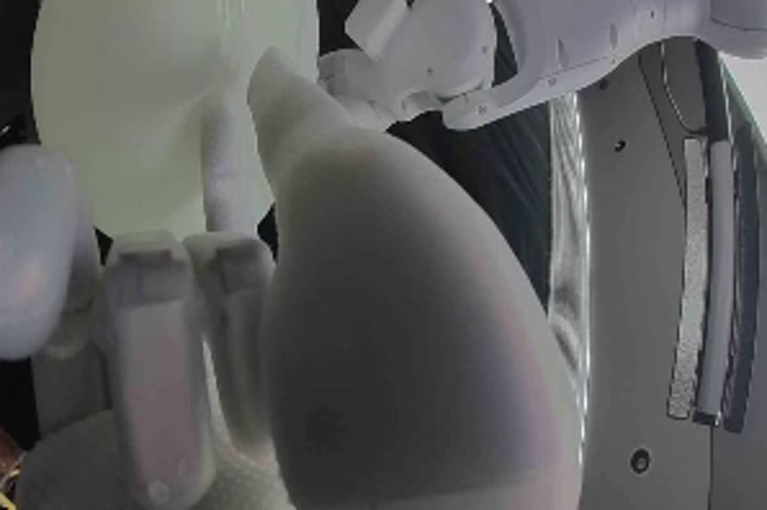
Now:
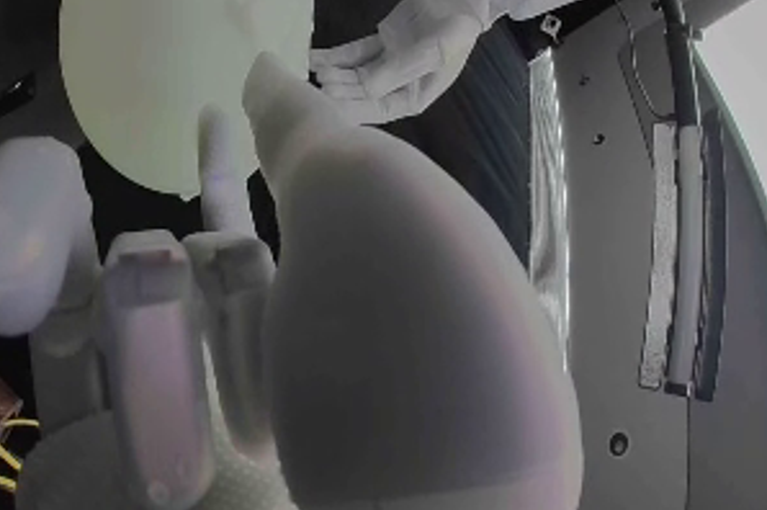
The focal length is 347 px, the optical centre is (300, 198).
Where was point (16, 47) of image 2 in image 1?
out of view
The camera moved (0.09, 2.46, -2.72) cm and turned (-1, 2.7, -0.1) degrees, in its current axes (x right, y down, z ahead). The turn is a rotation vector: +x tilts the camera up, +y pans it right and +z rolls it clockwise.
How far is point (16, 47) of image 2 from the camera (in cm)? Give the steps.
Match in image 1: out of view, so can't triangulate
Depth by eye ~ 16.8 cm
